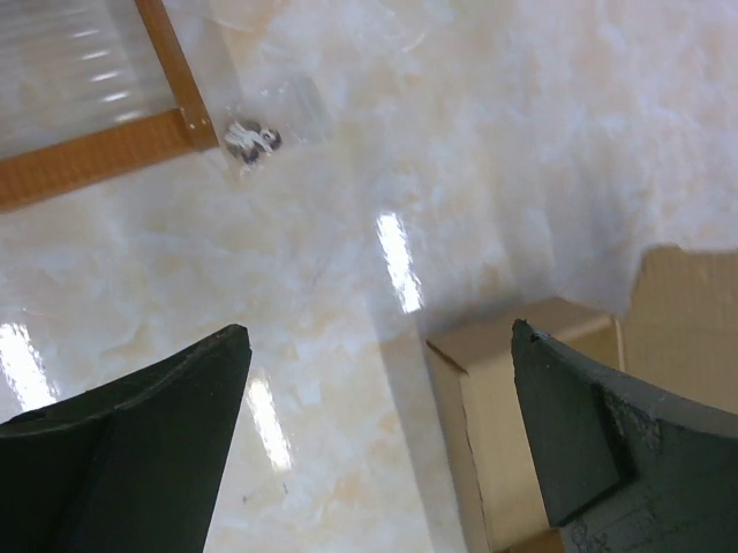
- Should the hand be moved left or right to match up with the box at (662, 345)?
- right
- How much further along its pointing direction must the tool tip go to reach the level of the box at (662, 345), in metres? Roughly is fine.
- 0.04 m
